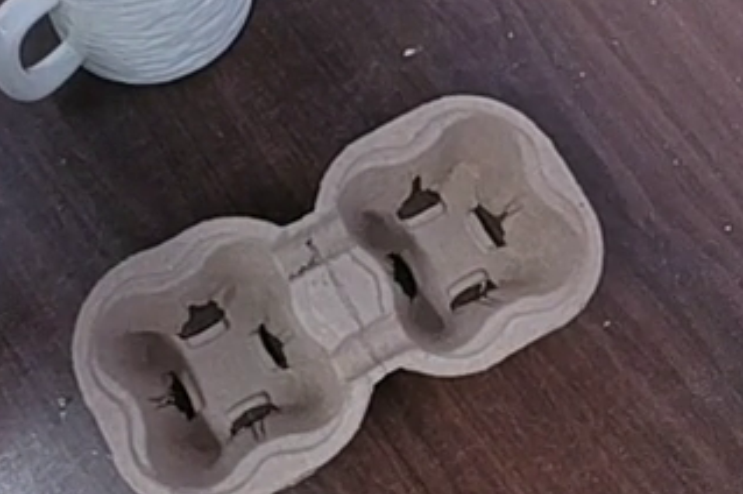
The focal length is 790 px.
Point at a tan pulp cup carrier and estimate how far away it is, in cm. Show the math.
Position in the image: (234, 348)
Opposite edges: (100, 429), (573, 182)
Apparent span = √((573 - 100)² + (429 - 182)²) = 534 px
Real span ≈ 21.1 cm
Distance from the camera = focal length · real span / apparent span = 790 · 21.1 / 534 = 31.2 cm
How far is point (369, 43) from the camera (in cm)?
38.1
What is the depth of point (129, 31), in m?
0.322
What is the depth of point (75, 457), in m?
0.320
